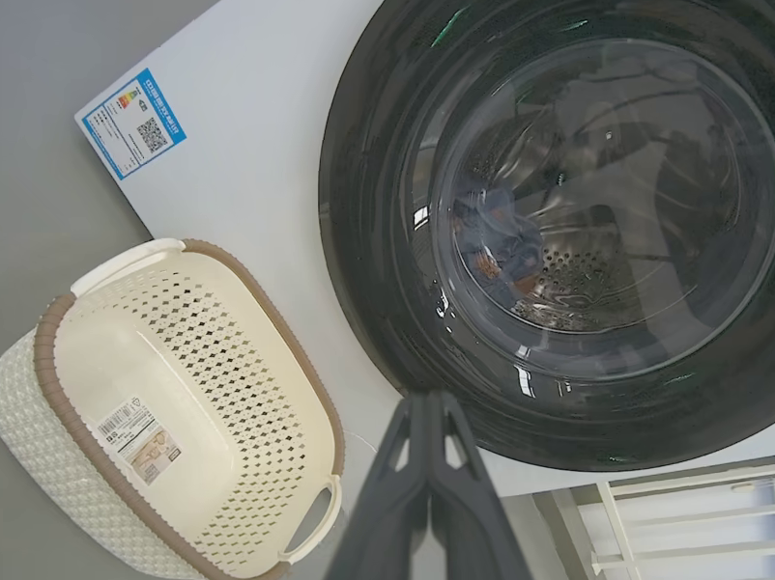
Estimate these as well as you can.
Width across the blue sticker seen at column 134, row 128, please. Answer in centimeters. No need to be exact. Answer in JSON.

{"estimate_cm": 7}

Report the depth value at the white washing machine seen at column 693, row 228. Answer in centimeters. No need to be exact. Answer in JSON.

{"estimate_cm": 42}

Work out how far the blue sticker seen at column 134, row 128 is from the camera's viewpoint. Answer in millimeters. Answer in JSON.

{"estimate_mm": 458}

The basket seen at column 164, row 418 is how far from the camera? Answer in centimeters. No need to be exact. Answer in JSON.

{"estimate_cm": 49}

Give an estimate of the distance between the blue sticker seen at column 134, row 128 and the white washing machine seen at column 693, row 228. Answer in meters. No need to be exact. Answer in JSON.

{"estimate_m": 0.53}

